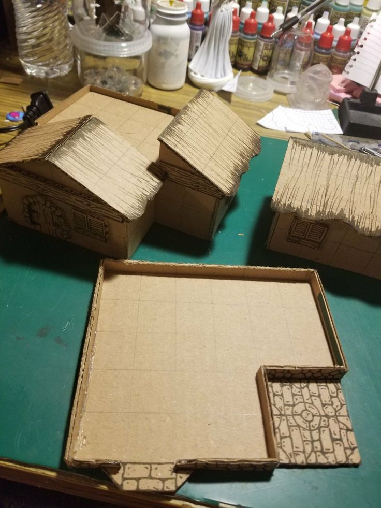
object width the glass jar at x=290, y=60 - 1.8 inches
the paint bottle at x=264, y=47 aperture needed - 0.9 inches
the paint bottle at x=264, y=47 tip-to-tip length - 2.9 inches
the paper scrap at x=301, y=121 distance to camera - 25.1 inches
true length of the plastic container at x=253, y=89 - 1.7 inches
